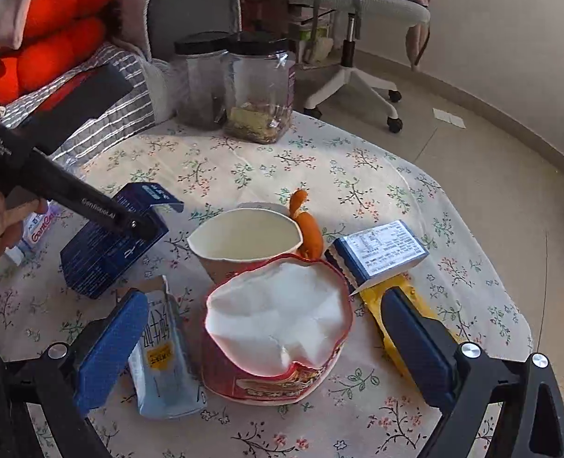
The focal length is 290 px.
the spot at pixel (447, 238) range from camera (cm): 34.4
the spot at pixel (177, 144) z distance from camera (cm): 41.9
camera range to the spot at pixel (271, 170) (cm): 38.6
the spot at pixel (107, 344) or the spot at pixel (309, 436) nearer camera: spot at pixel (107, 344)
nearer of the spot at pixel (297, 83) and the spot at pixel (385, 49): spot at pixel (297, 83)
